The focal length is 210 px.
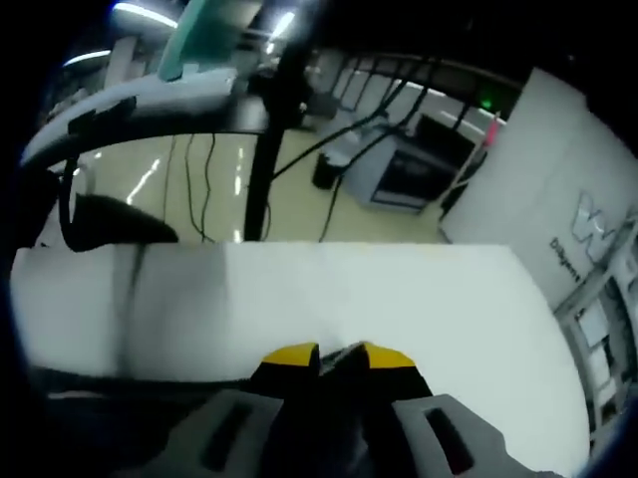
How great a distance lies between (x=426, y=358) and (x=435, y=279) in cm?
12.2

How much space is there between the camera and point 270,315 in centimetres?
14.9

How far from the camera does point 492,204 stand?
1.701m

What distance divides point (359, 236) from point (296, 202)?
1.960 feet

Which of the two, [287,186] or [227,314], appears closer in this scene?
[227,314]

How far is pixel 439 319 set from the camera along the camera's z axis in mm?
206

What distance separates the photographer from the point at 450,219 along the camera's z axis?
2.172 m

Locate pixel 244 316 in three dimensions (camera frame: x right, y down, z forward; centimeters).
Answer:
(-6.4, 5.0, 14.0)

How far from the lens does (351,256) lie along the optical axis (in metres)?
0.229

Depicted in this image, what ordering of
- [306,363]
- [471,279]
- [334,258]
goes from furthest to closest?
[471,279]
[334,258]
[306,363]

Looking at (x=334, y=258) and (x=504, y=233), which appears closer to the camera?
(x=334, y=258)

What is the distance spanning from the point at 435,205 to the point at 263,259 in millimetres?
2449

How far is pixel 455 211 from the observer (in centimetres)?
209.6

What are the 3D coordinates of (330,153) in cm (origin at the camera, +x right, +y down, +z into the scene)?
(-1.1, -90.2, 188.3)

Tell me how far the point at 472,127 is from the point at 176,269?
352.3 cm

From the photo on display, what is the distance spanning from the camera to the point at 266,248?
19.4 centimetres

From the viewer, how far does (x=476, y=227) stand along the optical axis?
191.3 cm
